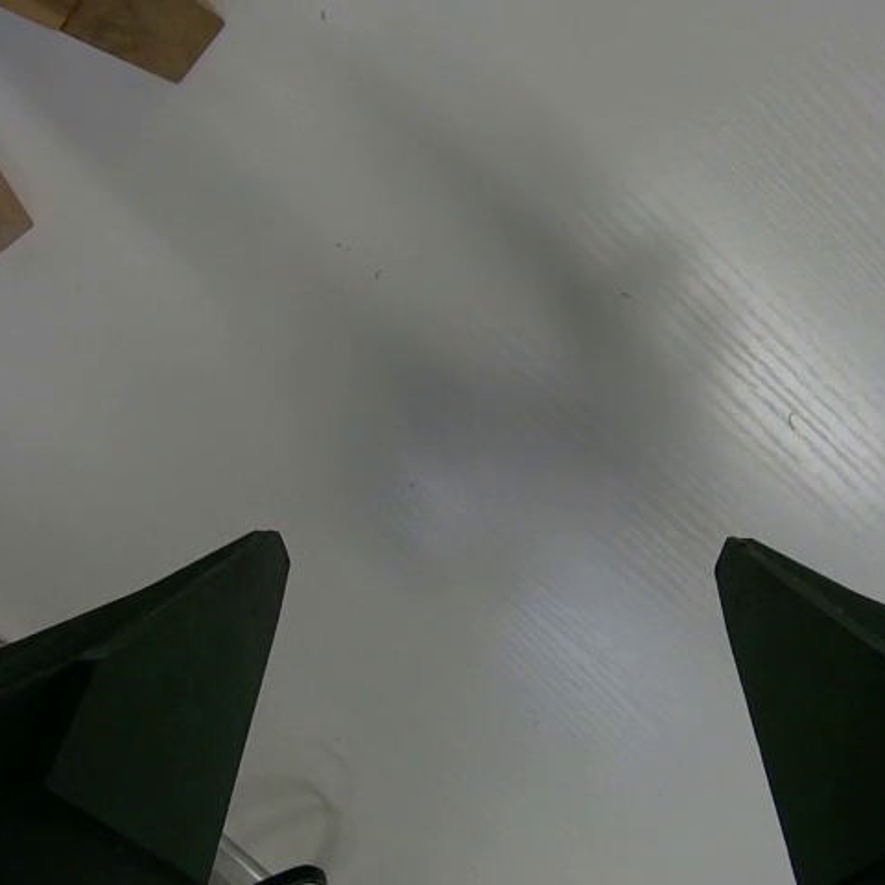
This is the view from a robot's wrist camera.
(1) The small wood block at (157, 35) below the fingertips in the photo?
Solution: no
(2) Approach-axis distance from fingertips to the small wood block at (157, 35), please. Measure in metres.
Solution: 0.181
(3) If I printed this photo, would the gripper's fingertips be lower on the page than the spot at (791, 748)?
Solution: no
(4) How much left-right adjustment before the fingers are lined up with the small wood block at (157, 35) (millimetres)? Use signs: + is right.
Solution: -113
